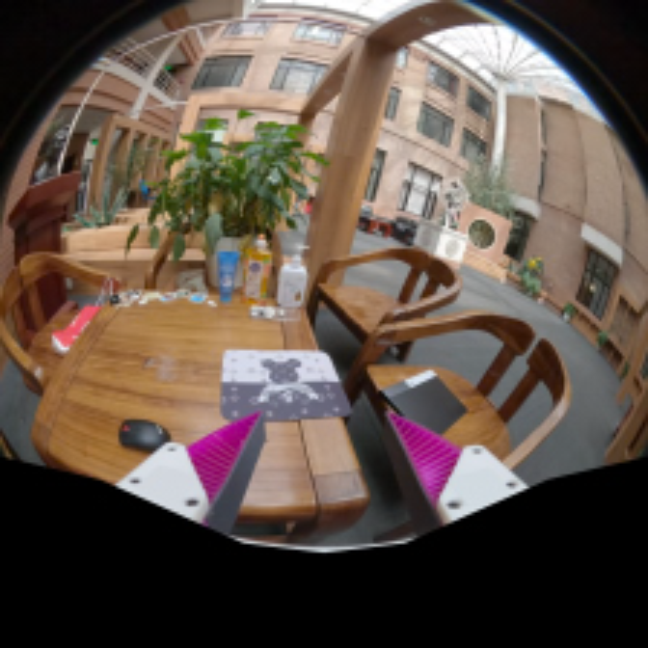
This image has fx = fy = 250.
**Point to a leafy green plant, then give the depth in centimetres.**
(247, 180), 89 centimeters

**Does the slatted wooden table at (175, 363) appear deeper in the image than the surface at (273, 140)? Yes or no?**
no

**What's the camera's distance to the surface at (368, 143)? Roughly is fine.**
144 centimeters

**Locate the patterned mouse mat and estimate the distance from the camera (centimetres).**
(282, 383), 51 centimeters

